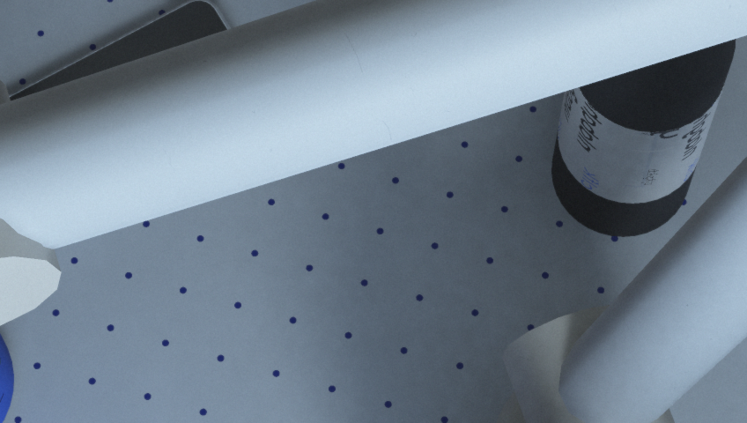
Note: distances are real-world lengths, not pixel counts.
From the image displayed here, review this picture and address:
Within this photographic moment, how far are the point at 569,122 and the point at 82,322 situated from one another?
0.735 ft

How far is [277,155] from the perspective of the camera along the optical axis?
57.3 cm

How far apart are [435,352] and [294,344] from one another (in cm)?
5.9

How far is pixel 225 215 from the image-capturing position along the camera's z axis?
3.229 feet

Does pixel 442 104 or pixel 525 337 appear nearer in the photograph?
pixel 442 104

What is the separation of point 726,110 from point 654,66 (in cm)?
17.4

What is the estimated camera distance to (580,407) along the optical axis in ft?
2.71

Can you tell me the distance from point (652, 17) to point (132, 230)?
474mm

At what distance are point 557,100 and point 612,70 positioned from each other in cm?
44.7

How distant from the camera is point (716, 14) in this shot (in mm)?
541

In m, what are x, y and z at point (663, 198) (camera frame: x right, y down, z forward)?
(0.120, -0.005, 0.946)

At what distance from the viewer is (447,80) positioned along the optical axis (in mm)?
556

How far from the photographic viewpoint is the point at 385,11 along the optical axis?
22.01 inches

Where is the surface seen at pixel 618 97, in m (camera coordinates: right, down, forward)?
(0.091, -0.043, 0.852)

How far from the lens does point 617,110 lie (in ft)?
2.83

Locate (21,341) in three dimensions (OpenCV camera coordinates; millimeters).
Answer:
(-148, 55, 964)

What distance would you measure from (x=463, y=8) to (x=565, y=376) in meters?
0.30

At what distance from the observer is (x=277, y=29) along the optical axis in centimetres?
57.1

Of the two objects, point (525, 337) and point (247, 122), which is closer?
point (247, 122)

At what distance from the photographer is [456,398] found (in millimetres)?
954
